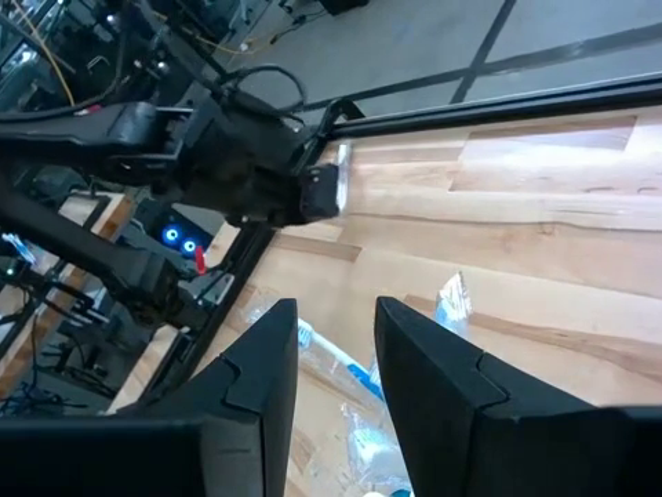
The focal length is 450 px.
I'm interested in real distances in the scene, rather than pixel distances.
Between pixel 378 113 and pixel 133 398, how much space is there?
6.886ft

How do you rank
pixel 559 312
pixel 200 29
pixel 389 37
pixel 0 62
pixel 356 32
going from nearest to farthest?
pixel 559 312, pixel 389 37, pixel 356 32, pixel 0 62, pixel 200 29

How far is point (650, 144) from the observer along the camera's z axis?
400 millimetres

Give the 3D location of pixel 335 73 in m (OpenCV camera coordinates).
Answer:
(0.028, -1.210, 3.105)

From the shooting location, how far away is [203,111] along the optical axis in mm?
380

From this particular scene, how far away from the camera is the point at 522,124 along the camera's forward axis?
0.507 meters

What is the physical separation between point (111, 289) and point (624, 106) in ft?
2.020

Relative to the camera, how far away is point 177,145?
396 millimetres

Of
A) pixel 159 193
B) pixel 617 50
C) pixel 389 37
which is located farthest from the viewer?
pixel 389 37

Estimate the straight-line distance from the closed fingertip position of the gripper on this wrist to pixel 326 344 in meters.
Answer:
0.397

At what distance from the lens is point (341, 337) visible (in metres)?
0.510

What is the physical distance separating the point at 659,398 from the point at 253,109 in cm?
36.9

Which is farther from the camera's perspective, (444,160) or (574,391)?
(444,160)

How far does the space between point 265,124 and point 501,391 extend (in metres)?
0.371

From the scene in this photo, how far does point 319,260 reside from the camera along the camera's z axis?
610 millimetres

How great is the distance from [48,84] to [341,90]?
271.3 cm

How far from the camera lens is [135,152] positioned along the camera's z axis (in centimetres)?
39.1

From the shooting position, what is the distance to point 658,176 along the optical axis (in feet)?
1.249

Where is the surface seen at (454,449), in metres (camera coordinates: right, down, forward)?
(0.018, 0.030, 0.067)

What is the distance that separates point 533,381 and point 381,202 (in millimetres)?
532

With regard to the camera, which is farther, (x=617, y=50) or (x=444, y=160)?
(x=617, y=50)

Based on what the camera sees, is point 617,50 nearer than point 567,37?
Yes

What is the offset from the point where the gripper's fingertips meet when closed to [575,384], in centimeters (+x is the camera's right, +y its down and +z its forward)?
(17.4, 8.1, 22.7)

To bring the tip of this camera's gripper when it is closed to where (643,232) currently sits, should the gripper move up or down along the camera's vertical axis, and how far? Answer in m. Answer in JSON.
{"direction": "up", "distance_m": 0.030}

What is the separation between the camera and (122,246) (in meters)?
0.591

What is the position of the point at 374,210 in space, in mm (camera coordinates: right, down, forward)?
(55, -50, 592)

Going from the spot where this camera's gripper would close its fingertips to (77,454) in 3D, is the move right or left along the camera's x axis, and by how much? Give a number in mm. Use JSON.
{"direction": "left", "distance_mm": 22}
